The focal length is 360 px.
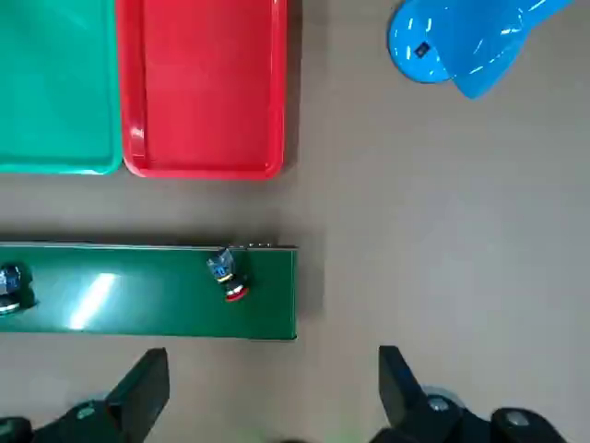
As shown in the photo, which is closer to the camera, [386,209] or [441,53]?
[441,53]

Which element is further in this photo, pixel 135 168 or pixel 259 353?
pixel 259 353

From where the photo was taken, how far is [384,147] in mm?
603

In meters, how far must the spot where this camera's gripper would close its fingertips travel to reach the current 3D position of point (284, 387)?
0.588

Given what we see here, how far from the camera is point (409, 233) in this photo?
62.8 centimetres

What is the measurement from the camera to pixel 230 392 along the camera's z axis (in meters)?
0.687

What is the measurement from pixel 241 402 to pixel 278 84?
58.7 centimetres

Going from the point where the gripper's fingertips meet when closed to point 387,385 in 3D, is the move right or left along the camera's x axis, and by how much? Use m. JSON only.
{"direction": "right", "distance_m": 0.041}

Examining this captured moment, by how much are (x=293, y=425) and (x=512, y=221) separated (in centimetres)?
56.1

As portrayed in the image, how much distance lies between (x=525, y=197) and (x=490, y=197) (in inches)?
2.39

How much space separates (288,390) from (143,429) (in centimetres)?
62.5

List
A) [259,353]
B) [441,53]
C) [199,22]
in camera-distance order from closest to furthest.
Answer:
[441,53] < [199,22] < [259,353]

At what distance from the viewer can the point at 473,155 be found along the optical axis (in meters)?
0.603

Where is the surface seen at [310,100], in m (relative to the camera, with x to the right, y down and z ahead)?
(0.023, -0.204, 0.592)

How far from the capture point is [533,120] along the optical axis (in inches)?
23.26

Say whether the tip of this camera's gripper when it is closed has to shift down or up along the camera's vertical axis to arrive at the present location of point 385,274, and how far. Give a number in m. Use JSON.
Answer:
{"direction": "down", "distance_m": 0.038}

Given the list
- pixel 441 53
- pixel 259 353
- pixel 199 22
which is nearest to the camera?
pixel 441 53

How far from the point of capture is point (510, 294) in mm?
645

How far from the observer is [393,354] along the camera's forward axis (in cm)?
12.7

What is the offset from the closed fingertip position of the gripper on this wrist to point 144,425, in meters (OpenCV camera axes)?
(-0.042, 0.013, -0.037)

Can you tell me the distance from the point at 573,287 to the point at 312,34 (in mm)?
638

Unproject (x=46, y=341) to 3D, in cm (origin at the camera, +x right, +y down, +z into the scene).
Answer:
(-47.5, 22.6, 67.4)

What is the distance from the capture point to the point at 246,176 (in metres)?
0.582

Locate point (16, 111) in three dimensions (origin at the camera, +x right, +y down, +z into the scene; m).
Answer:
(-0.474, -0.190, 0.600)

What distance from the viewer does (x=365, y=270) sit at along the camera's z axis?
64.1 centimetres

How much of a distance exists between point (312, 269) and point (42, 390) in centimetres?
58.0
